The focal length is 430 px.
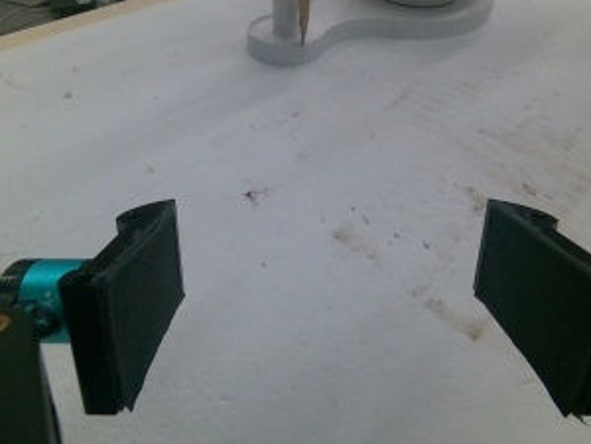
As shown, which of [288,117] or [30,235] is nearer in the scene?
[30,235]

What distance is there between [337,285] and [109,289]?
12.4 centimetres

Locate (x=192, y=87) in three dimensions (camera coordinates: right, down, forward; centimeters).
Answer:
(-7.0, -9.1, 29.0)

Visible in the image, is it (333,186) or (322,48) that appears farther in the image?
(322,48)

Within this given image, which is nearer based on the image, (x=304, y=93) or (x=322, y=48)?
(x=304, y=93)

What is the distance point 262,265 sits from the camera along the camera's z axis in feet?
0.62

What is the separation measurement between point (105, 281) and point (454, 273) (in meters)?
0.16

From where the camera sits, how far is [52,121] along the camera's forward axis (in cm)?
26.0

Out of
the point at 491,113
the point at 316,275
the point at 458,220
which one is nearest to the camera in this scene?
the point at 316,275

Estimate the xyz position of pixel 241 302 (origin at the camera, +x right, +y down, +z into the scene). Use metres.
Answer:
(-0.022, 0.033, 0.175)

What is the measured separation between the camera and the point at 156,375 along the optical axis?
0.15 metres

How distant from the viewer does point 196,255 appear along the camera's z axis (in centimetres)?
19.2

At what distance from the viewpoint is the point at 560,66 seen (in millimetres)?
330

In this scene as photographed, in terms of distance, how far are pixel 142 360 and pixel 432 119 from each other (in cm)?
24.0

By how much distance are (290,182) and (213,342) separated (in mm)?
97

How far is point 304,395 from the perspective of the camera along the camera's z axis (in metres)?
0.15

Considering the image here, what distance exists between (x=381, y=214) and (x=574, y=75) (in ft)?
0.73

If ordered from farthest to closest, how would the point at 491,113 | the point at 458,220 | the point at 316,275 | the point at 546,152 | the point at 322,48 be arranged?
the point at 322,48 > the point at 491,113 > the point at 546,152 > the point at 458,220 > the point at 316,275

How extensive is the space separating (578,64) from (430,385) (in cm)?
30.7

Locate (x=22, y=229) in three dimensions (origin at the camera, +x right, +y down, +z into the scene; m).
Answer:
(-0.129, 0.004, 0.199)

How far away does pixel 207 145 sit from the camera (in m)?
0.25

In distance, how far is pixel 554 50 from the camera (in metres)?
0.35

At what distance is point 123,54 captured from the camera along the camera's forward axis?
320 mm
